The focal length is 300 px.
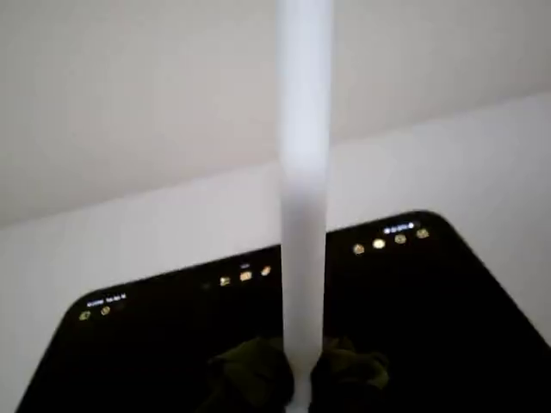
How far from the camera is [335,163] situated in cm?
19.6

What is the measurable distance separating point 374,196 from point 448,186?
0.033 metres

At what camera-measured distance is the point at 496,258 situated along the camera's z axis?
10.7 cm

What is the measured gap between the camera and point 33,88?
0.577 ft

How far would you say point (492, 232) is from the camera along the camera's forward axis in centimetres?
11.5

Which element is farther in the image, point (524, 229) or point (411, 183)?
point (411, 183)

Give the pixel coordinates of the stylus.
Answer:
(304, 197)

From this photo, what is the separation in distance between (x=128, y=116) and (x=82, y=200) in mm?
79

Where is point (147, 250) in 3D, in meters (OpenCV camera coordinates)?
(-0.059, 0.014, 0.169)

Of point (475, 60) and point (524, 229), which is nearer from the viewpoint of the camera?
point (524, 229)

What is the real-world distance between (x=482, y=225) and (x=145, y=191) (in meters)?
0.198

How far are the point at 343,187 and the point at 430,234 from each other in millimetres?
58

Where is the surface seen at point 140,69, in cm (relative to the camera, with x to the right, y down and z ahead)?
(-6.3, -9.0, 17.1)

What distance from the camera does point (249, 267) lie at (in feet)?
0.445

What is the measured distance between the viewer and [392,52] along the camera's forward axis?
17.6 cm

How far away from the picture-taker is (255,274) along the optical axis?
0.434 ft

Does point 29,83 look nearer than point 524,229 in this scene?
No

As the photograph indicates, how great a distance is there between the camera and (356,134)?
0.206 meters
